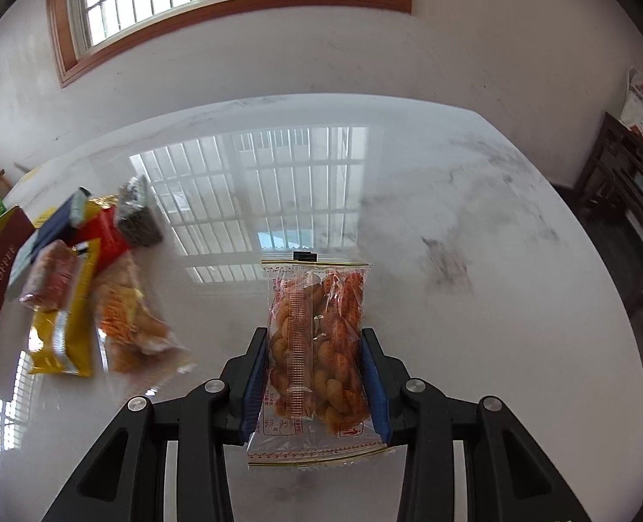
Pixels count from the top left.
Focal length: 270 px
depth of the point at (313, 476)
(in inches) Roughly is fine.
3 inches
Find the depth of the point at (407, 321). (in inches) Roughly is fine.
5 inches
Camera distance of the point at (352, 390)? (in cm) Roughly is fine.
9 centimetres
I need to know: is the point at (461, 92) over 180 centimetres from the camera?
no
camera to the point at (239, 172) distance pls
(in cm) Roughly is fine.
23 centimetres
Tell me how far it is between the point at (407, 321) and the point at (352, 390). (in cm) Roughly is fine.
6 centimetres
